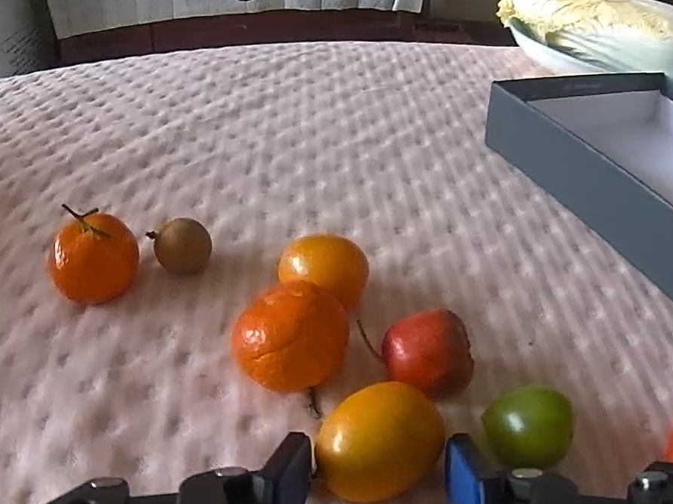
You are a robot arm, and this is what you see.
is the yellow fruit @ column 378, row 443 too wide for a gripper opening of 2 inches?
A: No B: Yes
A
To head to the yellow-orange round fruit @ column 289, row 337, should the yellow fruit @ column 378, row 443 move down or up in the image?
A: down B: up
B
Is a gripper opening of 2 inches too small to fit around the yellow-orange round fruit @ column 289, row 337?
A: No B: Yes
A
